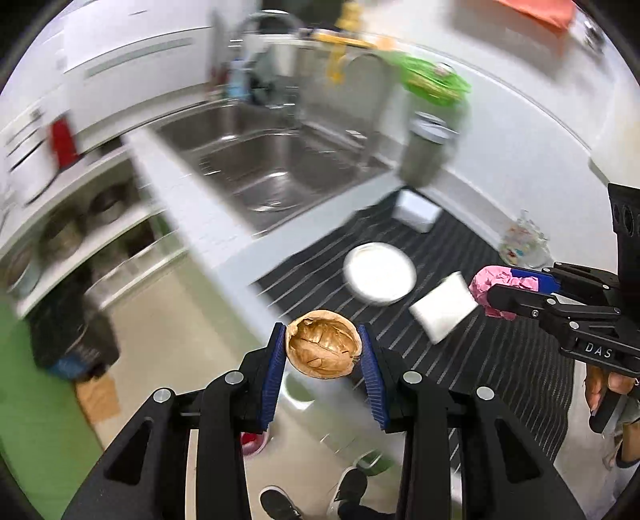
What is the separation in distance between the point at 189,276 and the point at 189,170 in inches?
36.23

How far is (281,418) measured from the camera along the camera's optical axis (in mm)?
894

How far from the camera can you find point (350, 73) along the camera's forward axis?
51.7 centimetres

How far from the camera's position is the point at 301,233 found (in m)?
0.383

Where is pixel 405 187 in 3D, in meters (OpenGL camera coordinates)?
(0.192, 0.193, -0.526)

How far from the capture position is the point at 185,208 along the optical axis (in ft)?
1.251

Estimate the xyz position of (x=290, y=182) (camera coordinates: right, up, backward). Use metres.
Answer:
(-0.095, 0.261, -0.694)

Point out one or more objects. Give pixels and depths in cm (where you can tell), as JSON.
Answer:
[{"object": "white rectangular plastic tray", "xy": [416, 210], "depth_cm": 40.6}, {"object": "stainless steel sink basin", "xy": [276, 168], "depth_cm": 68.9}, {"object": "round white plate", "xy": [379, 273], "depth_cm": 34.3}, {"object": "blurred patterned glass mug", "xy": [524, 242]}, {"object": "brown half walnut shell", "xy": [325, 349], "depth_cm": 11.4}]

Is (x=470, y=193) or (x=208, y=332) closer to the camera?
(x=470, y=193)

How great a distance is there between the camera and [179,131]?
690 mm

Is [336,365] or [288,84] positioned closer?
[336,365]

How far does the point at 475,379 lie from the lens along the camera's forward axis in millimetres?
273

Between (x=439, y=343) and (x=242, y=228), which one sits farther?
(x=242, y=228)

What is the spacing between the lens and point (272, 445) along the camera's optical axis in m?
0.812

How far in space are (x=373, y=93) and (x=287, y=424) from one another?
47.64 inches

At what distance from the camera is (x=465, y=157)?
1.533ft

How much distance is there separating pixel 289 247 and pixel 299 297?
0.288 feet

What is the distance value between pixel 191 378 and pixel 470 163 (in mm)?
1280
